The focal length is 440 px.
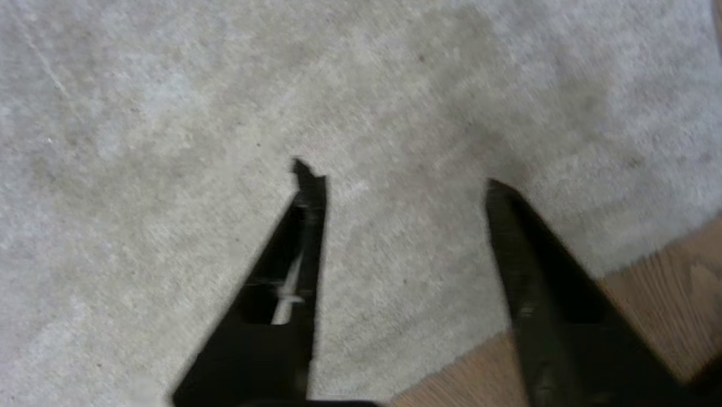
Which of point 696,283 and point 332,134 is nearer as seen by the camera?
point 332,134

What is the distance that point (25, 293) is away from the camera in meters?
0.417

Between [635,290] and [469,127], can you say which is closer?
[469,127]

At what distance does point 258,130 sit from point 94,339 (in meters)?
0.272

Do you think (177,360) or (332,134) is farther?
(177,360)

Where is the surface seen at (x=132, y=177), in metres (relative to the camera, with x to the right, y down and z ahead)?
(-0.200, -0.022, 0.386)

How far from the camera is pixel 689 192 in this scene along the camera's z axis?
1.315 feet

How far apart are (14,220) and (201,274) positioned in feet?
0.551

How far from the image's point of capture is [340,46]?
359mm

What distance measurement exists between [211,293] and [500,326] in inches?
11.41

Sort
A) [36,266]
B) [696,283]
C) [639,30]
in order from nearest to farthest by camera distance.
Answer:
1. [639,30]
2. [36,266]
3. [696,283]

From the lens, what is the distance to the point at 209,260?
0.412m

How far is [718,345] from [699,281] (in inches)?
3.55

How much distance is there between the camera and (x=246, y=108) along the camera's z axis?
1.216ft

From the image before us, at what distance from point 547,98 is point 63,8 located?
395 mm

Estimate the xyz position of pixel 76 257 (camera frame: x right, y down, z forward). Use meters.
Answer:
(-0.263, 0.050, 0.407)

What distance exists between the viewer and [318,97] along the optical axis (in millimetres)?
370

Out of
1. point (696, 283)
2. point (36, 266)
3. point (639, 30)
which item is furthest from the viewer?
point (696, 283)

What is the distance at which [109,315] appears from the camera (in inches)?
16.83

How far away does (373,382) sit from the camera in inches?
18.17

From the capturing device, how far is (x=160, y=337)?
1.436 feet

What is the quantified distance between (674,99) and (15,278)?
61.7 centimetres

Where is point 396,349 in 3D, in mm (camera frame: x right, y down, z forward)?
(36, 151, 449)
